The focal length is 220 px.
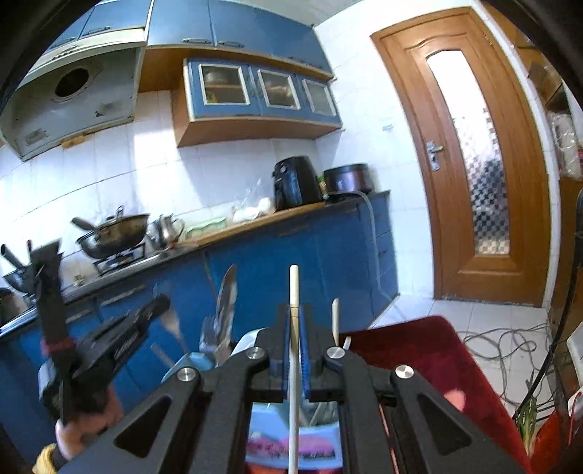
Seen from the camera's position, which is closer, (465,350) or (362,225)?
(465,350)

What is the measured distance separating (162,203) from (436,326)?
120.1cm

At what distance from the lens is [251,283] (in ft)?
2.494

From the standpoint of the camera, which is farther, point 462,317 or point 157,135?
point 462,317

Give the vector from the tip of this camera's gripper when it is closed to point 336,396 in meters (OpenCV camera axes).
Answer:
(0.014, 0.013, -0.064)

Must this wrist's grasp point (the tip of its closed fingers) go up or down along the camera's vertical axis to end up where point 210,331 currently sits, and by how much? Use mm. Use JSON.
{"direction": "down", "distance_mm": 52}

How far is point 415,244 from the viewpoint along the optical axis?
4.430 ft

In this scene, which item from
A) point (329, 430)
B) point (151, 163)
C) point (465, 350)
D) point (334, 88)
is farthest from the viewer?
point (334, 88)

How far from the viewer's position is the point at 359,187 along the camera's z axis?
129.1 centimetres

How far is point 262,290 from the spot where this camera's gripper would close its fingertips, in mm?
674

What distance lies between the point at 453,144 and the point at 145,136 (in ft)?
5.644

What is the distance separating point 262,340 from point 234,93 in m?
1.189

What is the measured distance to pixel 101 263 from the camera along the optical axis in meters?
0.632

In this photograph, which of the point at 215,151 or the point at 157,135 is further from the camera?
the point at 215,151

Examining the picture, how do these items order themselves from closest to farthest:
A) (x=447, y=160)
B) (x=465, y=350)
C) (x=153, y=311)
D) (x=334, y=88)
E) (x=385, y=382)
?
(x=385, y=382)
(x=153, y=311)
(x=465, y=350)
(x=447, y=160)
(x=334, y=88)

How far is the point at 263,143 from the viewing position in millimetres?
1356

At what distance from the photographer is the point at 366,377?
0.208ft

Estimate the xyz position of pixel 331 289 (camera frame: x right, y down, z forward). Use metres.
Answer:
(0.184, 0.172, 1.029)

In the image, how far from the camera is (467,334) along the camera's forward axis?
0.877 metres

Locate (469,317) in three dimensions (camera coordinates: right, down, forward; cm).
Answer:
(106.7, 38.8, 98.7)

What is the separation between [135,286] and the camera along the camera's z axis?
51.3 centimetres

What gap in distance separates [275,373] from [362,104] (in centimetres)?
167.1

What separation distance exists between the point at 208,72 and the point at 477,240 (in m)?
1.764

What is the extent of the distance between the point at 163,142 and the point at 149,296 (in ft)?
2.893

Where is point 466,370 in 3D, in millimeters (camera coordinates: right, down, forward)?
(262, 176, 222)

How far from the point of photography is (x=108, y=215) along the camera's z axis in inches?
31.46

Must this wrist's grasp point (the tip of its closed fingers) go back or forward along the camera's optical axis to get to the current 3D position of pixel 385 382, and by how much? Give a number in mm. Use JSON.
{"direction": "back", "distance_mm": 64}
